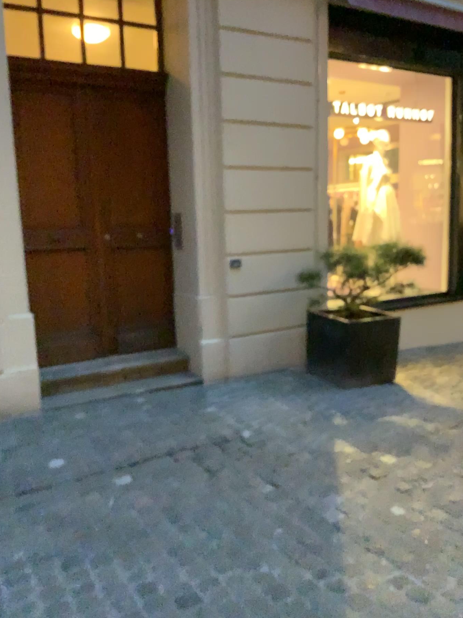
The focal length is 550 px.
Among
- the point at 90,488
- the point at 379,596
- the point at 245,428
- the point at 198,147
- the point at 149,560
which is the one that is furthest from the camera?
the point at 198,147

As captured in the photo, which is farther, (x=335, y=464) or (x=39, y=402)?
(x=39, y=402)

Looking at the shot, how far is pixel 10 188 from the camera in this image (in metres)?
3.99

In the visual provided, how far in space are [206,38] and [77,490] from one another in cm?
368

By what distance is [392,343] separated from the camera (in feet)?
16.2

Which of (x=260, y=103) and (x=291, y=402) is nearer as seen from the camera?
(x=291, y=402)

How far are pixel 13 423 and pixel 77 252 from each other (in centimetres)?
157

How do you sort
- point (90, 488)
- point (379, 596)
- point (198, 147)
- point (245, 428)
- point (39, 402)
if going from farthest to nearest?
1. point (198, 147)
2. point (39, 402)
3. point (245, 428)
4. point (90, 488)
5. point (379, 596)

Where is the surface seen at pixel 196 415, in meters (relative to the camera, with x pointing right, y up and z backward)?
(-0.26, -0.79, -4.14)

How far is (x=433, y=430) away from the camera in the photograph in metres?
3.70

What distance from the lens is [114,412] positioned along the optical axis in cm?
417

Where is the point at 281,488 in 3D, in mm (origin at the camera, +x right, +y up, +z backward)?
(262, -934, -2899)

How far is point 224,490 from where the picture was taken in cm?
289

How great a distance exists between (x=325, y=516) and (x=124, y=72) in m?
3.98

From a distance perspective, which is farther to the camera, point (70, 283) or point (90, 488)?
point (70, 283)

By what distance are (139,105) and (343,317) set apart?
2.63 meters

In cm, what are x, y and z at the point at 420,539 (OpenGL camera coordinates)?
(80, -98, -235)

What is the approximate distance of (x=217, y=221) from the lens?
4859mm

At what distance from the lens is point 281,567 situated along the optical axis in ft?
7.13

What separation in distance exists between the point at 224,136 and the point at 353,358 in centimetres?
223

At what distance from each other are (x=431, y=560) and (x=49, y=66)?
4358 mm

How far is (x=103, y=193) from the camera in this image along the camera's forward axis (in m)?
4.89

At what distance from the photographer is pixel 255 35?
4.81 meters
